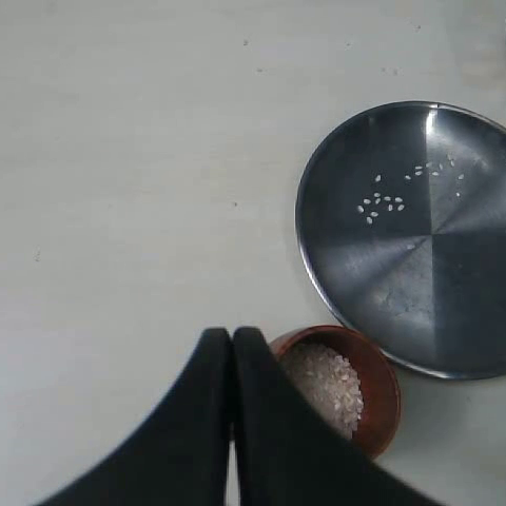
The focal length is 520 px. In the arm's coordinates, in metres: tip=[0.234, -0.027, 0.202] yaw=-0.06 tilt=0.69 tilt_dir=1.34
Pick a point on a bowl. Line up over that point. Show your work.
Bowl: pixel (377, 426)
Going straight down, the gripper lands at: (179, 388)
Gap right in the picture ≈ 0.102 m
Gap up in the picture ≈ -0.019 m
Picture right, in the arm's axes = (cos(yaw), sin(yaw)) = (cos(-0.06), sin(-0.06)) = (0.998, -0.060)
Picture up, in the arm's axes = (-sin(yaw), cos(yaw)) = (0.060, 0.998)
Move = gap right · picture right + gap up · picture up = 0.102 · (0.998, -0.060) + (-0.019) · (0.060, 0.998) = (0.101, -0.025) m
New position = tip + move = (0.234, -0.027) + (0.101, -0.025) = (0.335, -0.052) m
Length of the move = √(0.101² + (-0.025)²) = 0.104 m
Lined up before the move (within 0.02 m)? 0.104 ≥ 0.02, so no
